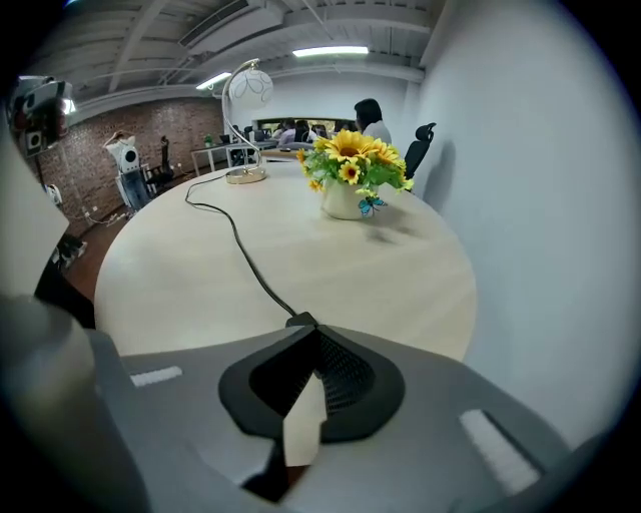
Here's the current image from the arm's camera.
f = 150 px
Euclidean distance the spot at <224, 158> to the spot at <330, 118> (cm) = 343.8
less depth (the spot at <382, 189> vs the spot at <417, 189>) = spot at <382, 189>
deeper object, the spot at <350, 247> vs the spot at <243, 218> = spot at <243, 218>
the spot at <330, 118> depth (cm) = 276.2
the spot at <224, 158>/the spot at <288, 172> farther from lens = spot at <224, 158>
